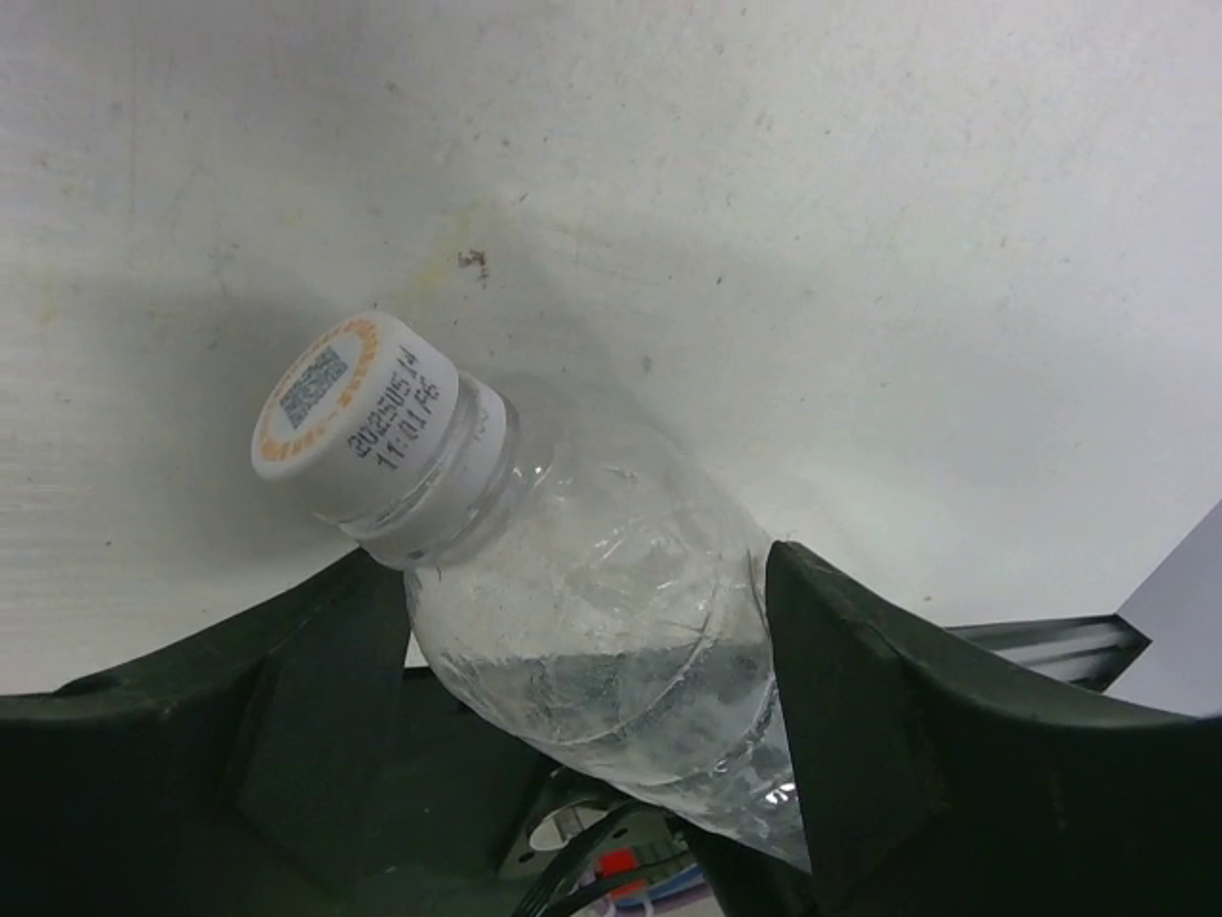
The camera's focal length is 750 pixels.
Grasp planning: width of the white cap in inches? 1.2 in
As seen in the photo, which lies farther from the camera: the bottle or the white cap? The bottle
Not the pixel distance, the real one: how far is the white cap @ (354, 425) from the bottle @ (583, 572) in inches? 2.0 in
